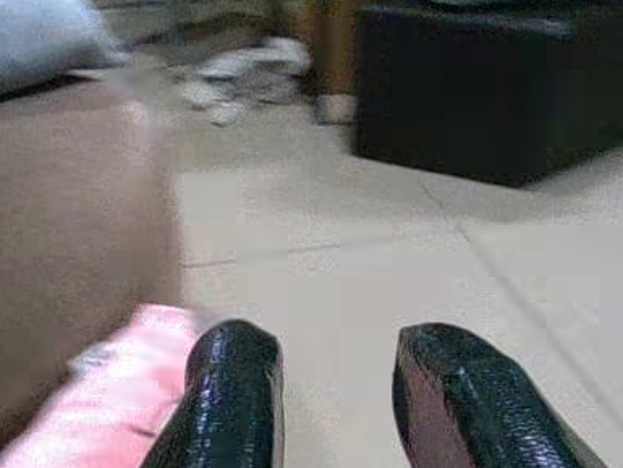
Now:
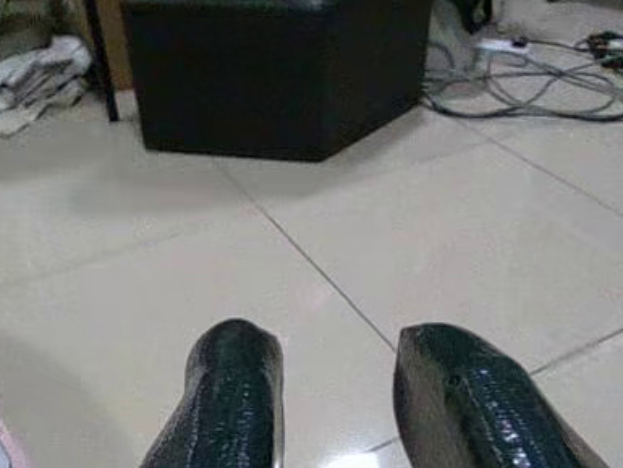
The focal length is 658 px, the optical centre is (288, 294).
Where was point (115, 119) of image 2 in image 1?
[322, 121]
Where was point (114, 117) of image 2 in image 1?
[320, 119]
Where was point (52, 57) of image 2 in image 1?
[267, 56]
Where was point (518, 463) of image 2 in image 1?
on the gripper
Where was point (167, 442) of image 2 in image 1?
on the gripper
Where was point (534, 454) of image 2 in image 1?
on the gripper
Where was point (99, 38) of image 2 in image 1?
[321, 43]
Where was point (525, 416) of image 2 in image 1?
on the gripper
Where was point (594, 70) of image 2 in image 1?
out of view
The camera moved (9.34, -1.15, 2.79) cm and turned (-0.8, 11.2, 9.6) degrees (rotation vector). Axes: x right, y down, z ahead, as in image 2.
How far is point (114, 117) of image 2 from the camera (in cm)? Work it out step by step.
In image 1: (320, 119)
Lens distortion: small
With the camera's turn undone = (320, 119) rotated by (0.8, -11.2, -9.6) degrees = (160, 115)
Disparity in x = 160 − 114 = 46 px
Pixels from centre = 160 − 288 = -128 px
Depth = (focal length × move right − pixels from centre × move ahead) ÷ disparity = (658 × 9.34 − (-128) × 2.79) ÷ 46 = (6145.72 − (-357.12)) ÷ 46 = 6502.84 ÷ 46 = 141.4 cm
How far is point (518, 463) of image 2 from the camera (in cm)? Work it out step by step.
In image 1: it moves with the camera, so can't triangulate
Depth ≈ 6.3 cm
